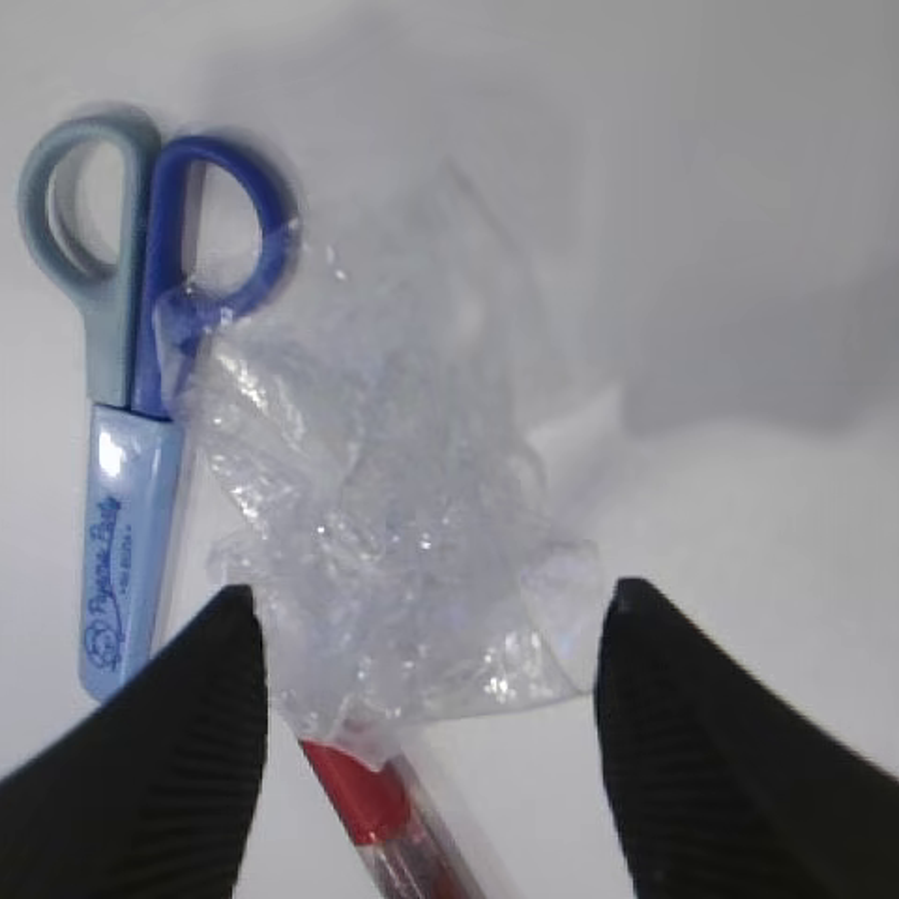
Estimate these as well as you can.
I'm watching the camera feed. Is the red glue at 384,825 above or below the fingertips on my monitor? Below
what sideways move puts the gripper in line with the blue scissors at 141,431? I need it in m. left by 0.056
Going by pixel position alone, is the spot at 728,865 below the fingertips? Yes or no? Yes
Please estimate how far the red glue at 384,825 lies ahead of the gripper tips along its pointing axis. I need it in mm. 35
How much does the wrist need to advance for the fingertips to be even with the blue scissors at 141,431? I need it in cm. 6.8
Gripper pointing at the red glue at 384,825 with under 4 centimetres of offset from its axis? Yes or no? No
